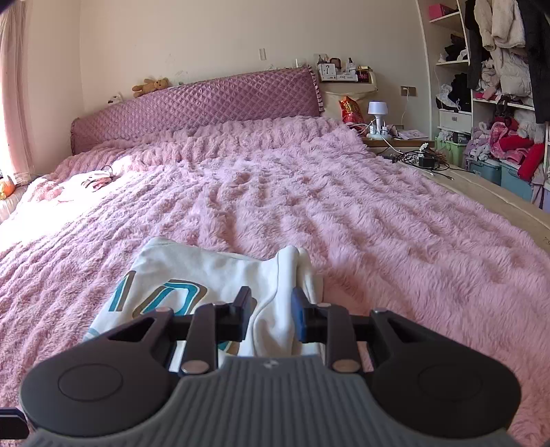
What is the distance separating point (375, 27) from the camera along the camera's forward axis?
160.7 centimetres

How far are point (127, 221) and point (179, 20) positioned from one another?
6.915 feet

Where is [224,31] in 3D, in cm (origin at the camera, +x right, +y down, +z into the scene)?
(-39.5, -169.3, 166.2)

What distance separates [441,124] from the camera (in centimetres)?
193.8

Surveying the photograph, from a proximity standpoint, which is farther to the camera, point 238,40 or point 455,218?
point 238,40

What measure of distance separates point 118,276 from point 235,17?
2.262m

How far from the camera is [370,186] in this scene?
0.571m

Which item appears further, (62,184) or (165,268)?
(62,184)

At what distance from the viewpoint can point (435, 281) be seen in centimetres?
24.6

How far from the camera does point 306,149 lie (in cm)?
109.0

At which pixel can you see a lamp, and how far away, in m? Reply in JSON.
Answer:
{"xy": [376, 113], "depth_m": 1.167}

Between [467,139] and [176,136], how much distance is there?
7.847 feet

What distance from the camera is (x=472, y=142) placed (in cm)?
155.3

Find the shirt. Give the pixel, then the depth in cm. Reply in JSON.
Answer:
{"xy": [192, 272], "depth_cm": 28.2}

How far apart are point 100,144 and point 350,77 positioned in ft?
6.828

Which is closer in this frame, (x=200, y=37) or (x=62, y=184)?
(x=62, y=184)

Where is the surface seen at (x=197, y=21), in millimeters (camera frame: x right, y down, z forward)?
(-637, -1815, 1596)

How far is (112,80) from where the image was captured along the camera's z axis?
175.7 centimetres

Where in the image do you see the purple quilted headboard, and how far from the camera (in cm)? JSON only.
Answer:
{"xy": [206, 103], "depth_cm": 168.7}

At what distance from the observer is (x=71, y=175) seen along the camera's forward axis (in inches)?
51.73
